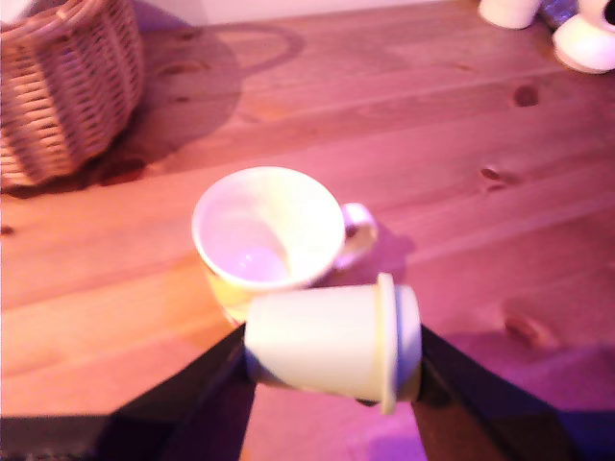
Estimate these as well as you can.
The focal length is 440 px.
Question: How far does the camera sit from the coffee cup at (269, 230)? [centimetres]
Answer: 29.6

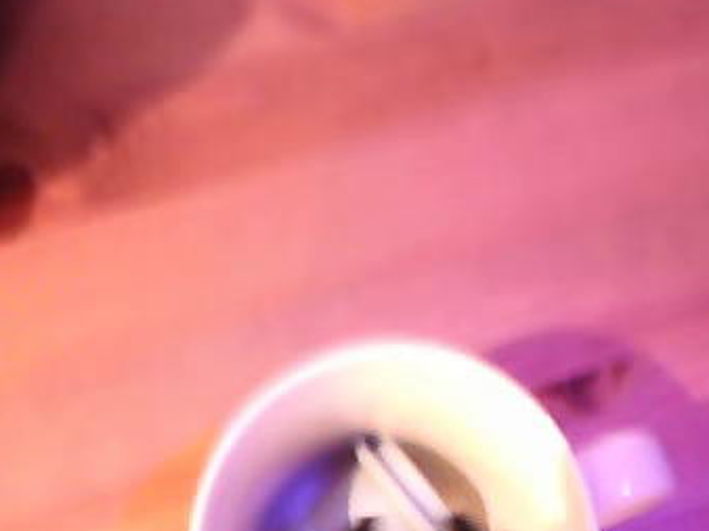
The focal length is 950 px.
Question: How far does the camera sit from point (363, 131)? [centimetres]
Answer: 31.8

